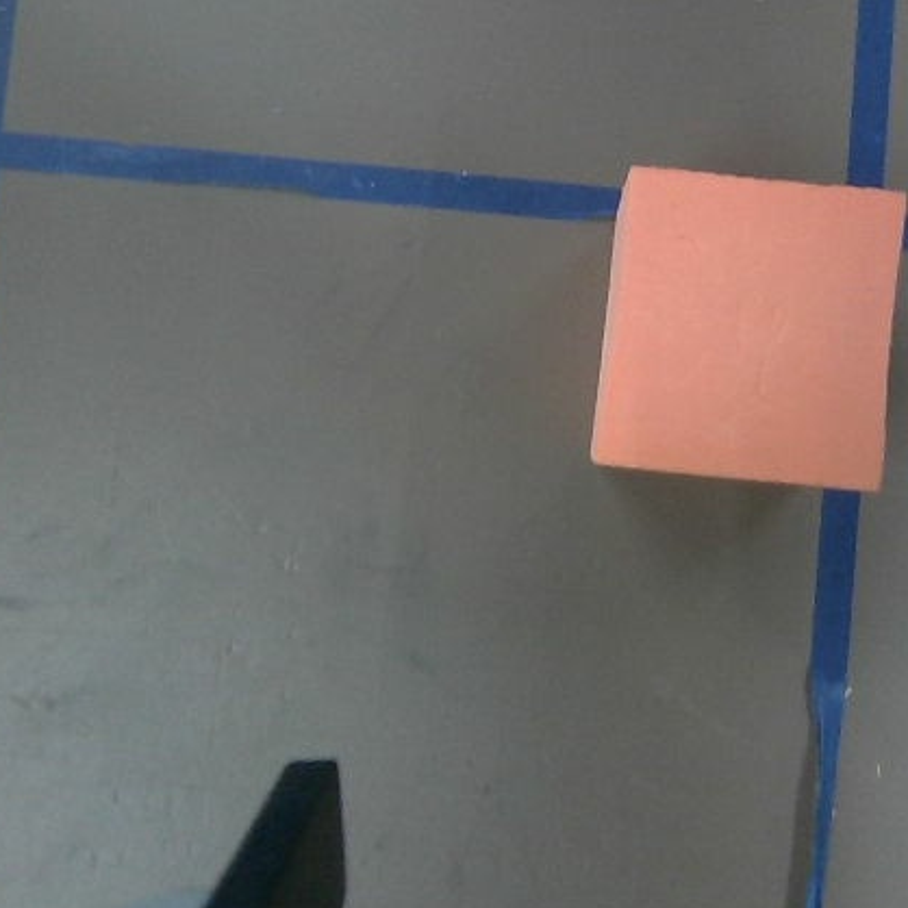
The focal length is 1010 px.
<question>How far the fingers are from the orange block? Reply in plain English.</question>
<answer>0.102m away.</answer>
